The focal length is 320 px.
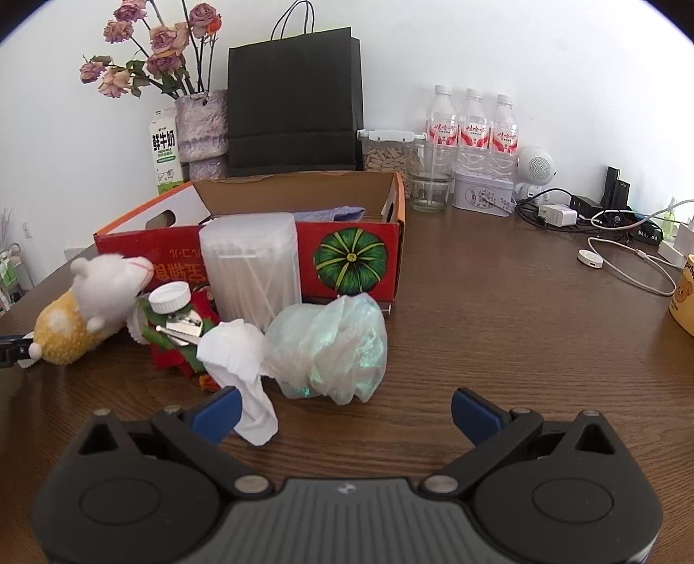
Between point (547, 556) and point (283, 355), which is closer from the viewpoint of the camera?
point (547, 556)

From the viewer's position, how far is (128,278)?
181 mm

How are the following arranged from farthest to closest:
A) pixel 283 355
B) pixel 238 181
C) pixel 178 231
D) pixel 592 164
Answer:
pixel 592 164 → pixel 238 181 → pixel 178 231 → pixel 283 355

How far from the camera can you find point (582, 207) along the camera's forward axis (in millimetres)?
517

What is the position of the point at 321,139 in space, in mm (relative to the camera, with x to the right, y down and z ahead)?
(-47, -312, 516)

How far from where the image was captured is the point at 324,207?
0.459 metres

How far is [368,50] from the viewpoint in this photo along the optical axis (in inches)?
19.32

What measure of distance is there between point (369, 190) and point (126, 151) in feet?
2.567

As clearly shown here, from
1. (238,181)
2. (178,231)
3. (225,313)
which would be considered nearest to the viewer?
(225,313)

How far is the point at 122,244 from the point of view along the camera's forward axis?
26.9 centimetres

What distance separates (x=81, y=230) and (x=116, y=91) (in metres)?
0.742

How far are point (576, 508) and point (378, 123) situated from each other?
69.1cm

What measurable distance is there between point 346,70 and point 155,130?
0.451 metres

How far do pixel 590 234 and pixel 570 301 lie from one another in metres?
0.310

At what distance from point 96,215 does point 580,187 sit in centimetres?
142.8

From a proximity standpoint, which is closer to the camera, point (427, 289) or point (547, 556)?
point (547, 556)

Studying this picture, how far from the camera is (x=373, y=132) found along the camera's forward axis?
1.611 feet

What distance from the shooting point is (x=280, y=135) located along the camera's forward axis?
52.6cm

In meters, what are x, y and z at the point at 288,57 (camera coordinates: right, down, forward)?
(-0.107, -0.464, 0.441)

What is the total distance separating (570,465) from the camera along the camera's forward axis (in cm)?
5.2

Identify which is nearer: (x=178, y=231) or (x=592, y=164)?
(x=178, y=231)

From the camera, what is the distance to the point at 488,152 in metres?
0.523

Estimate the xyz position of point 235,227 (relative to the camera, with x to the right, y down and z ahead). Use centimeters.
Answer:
(-7.8, -6.0, 20.9)
